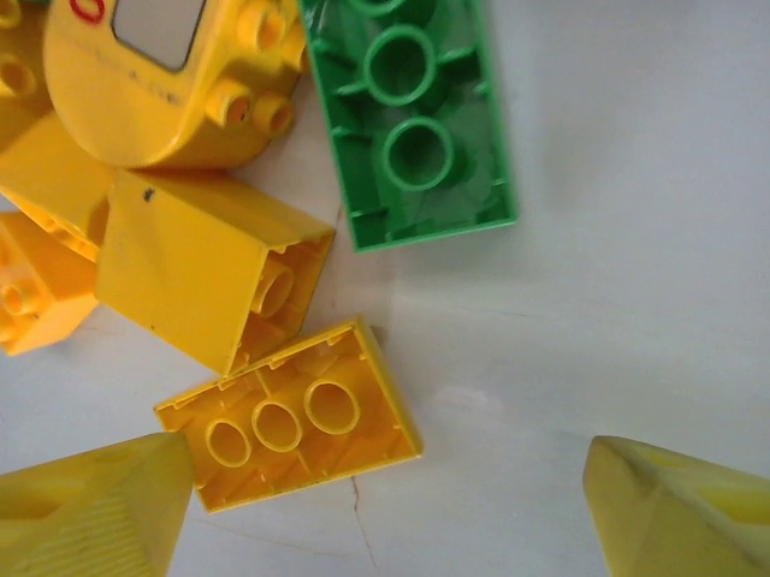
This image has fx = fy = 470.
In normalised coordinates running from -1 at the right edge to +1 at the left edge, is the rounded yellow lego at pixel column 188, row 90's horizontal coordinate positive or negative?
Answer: Positive.
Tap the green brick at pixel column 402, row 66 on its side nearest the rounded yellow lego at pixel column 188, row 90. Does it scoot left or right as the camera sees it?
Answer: Right.
